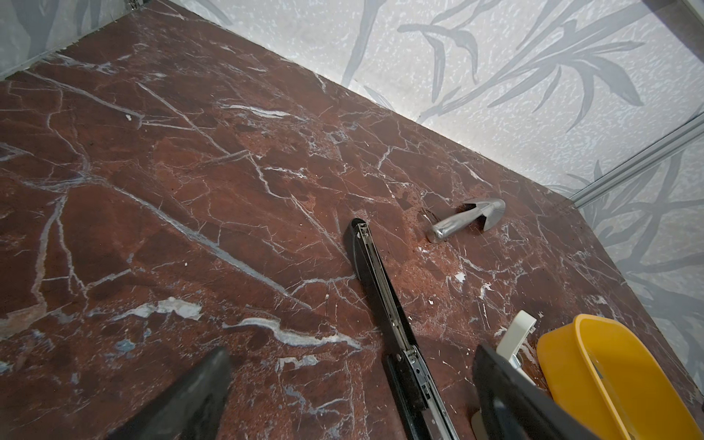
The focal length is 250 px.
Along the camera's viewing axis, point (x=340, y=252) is 29.3 cm out.
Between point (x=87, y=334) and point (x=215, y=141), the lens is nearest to point (x=87, y=334).
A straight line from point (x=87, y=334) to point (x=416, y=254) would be 32.5 cm long.
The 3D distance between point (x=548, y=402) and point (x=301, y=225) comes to 25.4 cm.
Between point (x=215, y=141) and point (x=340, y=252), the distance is 20.0 cm.
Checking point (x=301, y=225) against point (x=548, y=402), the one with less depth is point (x=548, y=402).
